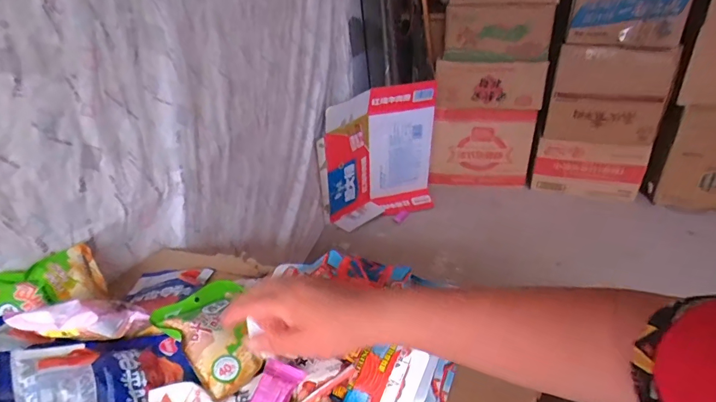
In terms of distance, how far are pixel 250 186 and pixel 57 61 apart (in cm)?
54.5

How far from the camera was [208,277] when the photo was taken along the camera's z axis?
673mm

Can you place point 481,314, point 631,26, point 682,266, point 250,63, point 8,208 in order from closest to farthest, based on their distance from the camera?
point 481,314 < point 8,208 < point 250,63 < point 682,266 < point 631,26

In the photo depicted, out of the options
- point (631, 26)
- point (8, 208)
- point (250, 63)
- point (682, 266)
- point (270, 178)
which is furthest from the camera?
point (631, 26)

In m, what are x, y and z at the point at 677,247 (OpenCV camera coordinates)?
(1.051, 0.152, 1.379)

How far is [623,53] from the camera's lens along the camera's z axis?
152.9 centimetres

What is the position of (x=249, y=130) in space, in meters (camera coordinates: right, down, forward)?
(-0.264, -0.172, 1.019)

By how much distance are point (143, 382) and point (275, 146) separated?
817mm

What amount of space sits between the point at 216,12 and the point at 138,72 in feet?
0.88

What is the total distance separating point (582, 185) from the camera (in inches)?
72.64

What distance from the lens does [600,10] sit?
152.7cm

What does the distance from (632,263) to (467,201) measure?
0.65 meters

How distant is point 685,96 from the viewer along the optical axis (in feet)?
5.22

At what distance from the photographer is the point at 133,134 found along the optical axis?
67.1 centimetres

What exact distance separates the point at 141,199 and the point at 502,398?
61.3 centimetres

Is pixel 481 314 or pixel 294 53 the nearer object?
pixel 481 314

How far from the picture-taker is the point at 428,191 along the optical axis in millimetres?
1854

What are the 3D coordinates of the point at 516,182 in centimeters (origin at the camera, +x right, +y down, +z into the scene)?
(71.3, -8.5, 188.3)

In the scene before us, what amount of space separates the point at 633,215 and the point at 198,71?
146.4 cm

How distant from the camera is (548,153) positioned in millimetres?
1799

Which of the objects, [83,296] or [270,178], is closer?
[83,296]

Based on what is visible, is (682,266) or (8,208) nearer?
(8,208)

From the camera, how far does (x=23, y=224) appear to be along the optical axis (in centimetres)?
51.9
